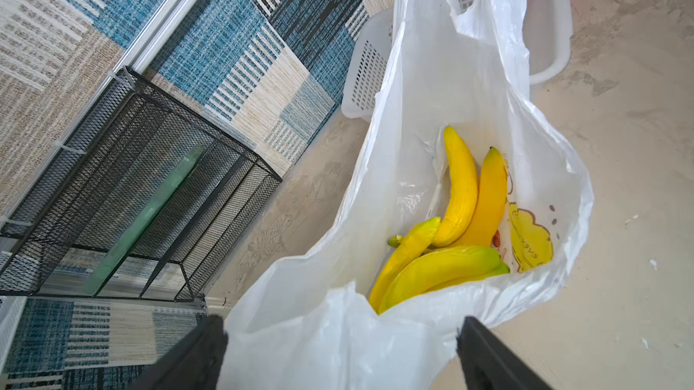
<question>does the yellow banana at pixel column 421, row 235 fall within 100mm of gripper tips
(yes/no)</question>
<answer>No</answer>
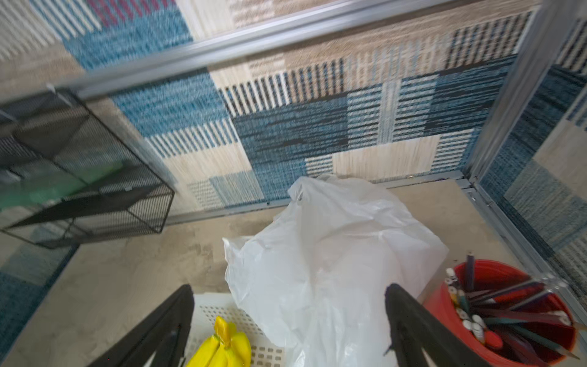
<question>does the plastic bag at pixel column 310, row 274 fall within 400mm of gripper tips
(yes/no)</question>
<answer>Yes</answer>
